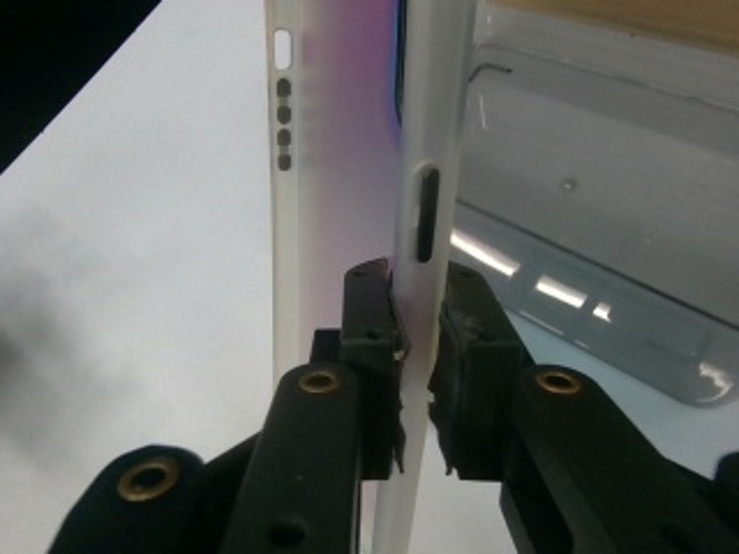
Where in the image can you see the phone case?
[338, 139]

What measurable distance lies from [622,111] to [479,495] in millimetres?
231

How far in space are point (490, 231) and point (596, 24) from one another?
0.545 feet

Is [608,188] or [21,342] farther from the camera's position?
[21,342]

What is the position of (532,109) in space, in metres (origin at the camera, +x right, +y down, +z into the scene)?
(0.102, -0.105, 0.315)

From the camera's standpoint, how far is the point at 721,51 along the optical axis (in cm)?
29.7

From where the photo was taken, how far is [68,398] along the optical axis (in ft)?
1.037

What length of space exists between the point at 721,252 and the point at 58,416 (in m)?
0.390

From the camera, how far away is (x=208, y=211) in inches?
13.76

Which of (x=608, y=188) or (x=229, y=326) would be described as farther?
(x=229, y=326)

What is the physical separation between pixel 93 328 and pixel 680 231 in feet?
1.177

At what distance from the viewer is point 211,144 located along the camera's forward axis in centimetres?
37.6

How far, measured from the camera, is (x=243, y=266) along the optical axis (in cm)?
32.3

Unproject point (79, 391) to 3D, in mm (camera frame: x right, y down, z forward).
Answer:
(-186, 73, 316)

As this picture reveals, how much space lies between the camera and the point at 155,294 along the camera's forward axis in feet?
1.089

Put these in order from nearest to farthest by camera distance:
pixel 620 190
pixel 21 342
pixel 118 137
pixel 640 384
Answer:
pixel 640 384 → pixel 620 190 → pixel 21 342 → pixel 118 137

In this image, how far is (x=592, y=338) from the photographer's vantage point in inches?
9.87

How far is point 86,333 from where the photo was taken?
33.4 centimetres

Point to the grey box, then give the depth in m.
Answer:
(657,208), 0.269 m
